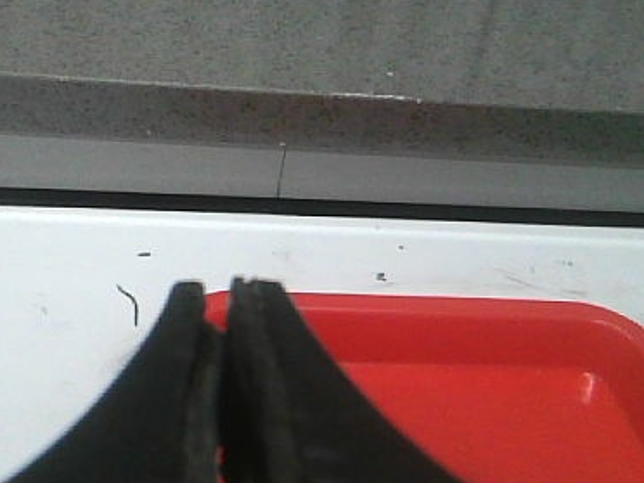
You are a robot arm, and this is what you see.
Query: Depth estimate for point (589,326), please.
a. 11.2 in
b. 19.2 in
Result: b
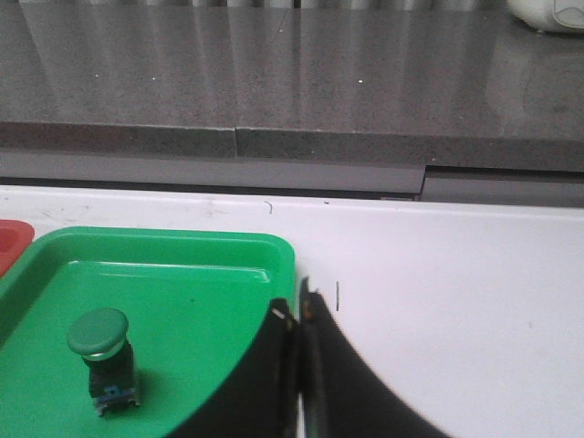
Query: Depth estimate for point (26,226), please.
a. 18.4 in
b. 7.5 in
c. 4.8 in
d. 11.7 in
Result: a
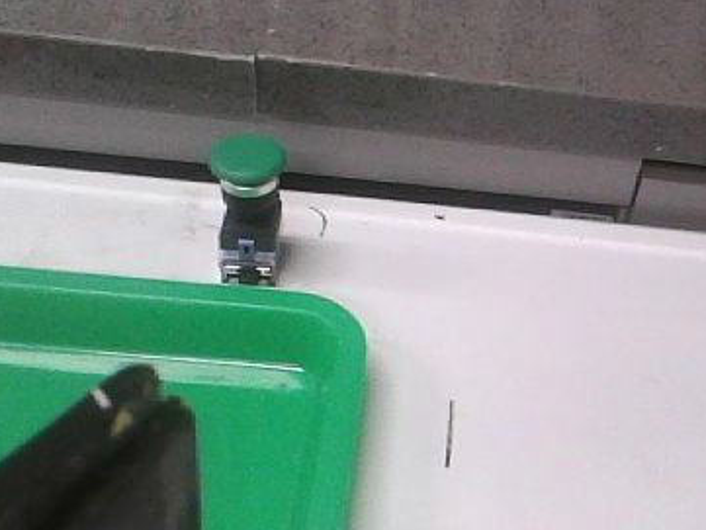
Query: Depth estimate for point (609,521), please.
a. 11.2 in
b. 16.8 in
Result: b
